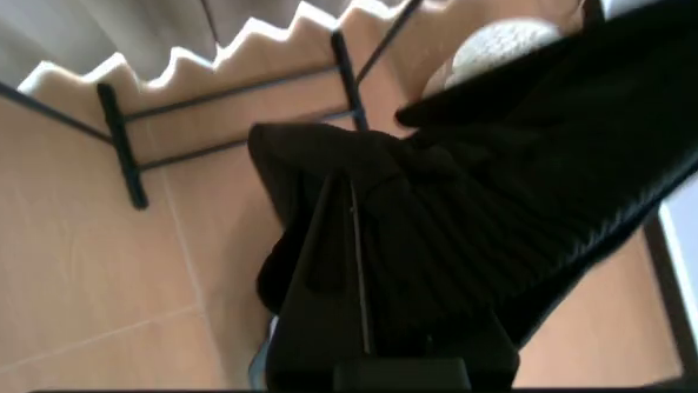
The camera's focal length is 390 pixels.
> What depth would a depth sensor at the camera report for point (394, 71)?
1.37 metres
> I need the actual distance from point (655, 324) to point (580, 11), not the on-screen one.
1.26 metres
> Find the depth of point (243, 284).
1.22 metres
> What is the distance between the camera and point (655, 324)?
1.50 metres
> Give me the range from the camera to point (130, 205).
1.17 metres
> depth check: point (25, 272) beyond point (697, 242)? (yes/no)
No
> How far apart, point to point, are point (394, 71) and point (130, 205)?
0.98 metres
